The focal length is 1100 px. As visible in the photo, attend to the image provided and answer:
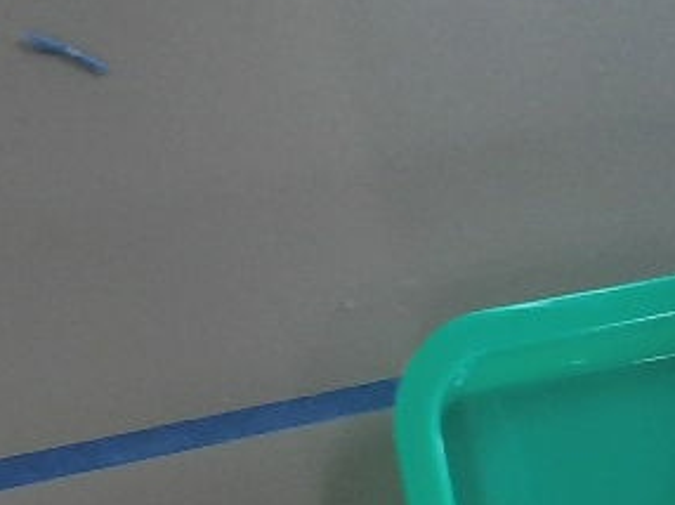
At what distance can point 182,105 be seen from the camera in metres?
0.381

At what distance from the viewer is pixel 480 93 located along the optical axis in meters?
0.411

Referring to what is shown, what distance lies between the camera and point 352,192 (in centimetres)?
39.0

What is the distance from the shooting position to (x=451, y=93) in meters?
0.408

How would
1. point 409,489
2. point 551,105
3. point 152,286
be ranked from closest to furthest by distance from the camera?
point 409,489 → point 152,286 → point 551,105

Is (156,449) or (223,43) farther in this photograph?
(223,43)

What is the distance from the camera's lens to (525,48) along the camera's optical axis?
42.0cm

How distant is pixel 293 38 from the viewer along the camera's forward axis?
1.304 ft

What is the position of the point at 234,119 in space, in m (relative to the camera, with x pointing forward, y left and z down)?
(0.385, 0.036, -0.046)

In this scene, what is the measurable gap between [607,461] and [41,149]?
22.3 centimetres

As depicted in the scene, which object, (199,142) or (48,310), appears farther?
(199,142)

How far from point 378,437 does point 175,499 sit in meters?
0.072

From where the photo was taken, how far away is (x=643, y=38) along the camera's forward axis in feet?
1.421

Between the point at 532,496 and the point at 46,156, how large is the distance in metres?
0.202

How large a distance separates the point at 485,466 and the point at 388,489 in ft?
0.115

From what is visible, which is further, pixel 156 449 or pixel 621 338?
pixel 621 338

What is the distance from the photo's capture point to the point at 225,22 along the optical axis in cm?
39.2

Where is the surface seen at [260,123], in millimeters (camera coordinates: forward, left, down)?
(387, 27, -45)

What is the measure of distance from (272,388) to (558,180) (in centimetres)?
13.2

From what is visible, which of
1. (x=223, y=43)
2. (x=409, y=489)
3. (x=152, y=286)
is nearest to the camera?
(x=409, y=489)

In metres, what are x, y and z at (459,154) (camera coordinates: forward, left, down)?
(0.403, -0.043, -0.035)

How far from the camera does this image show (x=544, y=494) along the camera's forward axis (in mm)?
379

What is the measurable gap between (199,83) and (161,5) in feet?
0.101
